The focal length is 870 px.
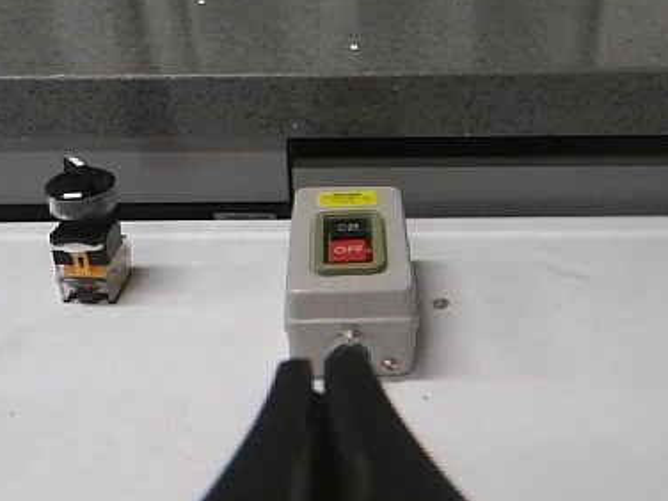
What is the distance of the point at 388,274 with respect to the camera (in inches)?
15.29

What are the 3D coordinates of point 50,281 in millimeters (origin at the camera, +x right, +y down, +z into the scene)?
(-156, 17, 481)

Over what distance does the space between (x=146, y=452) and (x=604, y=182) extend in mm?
311

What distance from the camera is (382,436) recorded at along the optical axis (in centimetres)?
9.1

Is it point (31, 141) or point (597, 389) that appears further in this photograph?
point (31, 141)

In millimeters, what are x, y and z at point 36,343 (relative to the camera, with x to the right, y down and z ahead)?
(-147, 46, 434)

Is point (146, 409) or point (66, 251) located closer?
point (146, 409)

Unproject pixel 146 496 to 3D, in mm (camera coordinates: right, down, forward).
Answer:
(-73, 95, 349)

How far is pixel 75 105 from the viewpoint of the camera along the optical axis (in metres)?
0.493

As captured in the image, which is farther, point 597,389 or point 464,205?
point 464,205

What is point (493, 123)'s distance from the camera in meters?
0.493

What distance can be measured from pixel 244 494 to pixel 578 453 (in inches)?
12.11

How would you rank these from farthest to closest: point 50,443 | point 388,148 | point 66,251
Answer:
point 388,148 > point 66,251 > point 50,443

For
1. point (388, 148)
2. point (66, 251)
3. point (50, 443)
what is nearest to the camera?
point (50, 443)

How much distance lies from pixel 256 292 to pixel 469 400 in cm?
13.5

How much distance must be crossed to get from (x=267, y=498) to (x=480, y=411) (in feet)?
1.041

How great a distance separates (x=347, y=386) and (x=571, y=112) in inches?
16.41

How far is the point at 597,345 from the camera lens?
1.392ft

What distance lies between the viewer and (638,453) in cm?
36.3

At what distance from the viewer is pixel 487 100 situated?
1.592ft

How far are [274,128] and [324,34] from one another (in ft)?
0.296

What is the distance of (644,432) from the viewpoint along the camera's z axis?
0.374 meters

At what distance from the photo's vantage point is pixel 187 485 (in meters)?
0.354
